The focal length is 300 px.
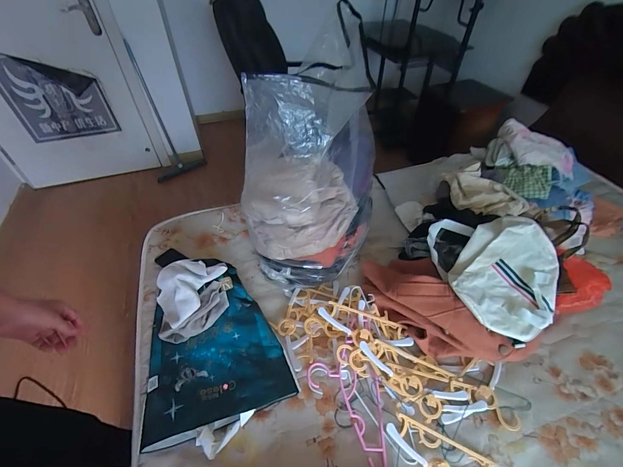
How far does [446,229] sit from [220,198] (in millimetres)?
1644

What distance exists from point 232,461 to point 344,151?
2.616 ft

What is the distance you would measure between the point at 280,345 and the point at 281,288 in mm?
213

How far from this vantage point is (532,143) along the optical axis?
1233mm

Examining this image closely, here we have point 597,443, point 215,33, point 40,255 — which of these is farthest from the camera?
point 40,255

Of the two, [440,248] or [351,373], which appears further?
[440,248]

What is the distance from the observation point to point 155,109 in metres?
2.062

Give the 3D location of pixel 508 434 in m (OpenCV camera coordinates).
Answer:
(0.474, 0.483, 0.722)

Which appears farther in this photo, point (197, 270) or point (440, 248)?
point (440, 248)

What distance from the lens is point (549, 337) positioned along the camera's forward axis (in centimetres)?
91.1

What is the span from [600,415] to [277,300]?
904 mm

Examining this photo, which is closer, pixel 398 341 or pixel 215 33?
pixel 398 341

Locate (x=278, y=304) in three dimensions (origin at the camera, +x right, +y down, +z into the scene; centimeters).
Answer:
(-10.6, 23.0, 96.9)

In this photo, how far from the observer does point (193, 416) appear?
0.692 meters

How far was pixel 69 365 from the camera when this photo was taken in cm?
125.2

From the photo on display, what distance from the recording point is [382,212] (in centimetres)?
131.5

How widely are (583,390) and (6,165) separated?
10.039 feet

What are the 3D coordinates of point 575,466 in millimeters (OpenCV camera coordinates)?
(605, 534, 690)

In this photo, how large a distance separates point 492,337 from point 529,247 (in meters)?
0.296

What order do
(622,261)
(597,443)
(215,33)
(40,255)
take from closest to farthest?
(597,443) → (622,261) → (215,33) → (40,255)

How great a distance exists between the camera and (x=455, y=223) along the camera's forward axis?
97.4 cm

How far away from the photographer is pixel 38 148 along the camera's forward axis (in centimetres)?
204.2

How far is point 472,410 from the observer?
2.449 feet
